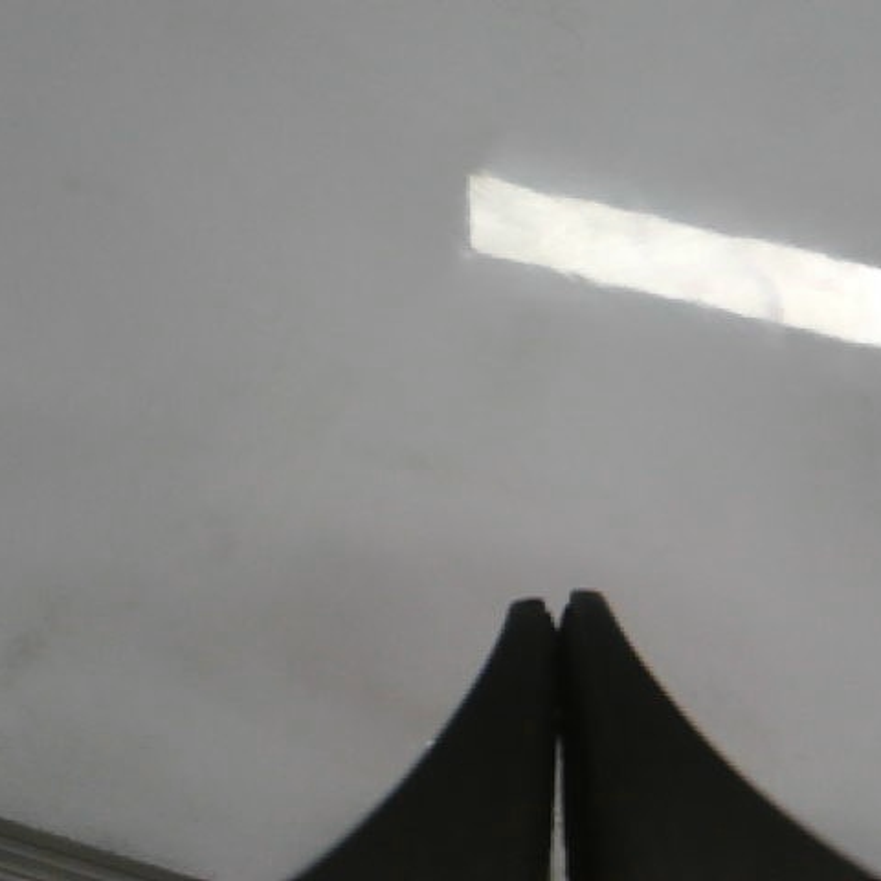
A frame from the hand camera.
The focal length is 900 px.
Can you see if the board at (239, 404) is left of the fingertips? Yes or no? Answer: yes
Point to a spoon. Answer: not found
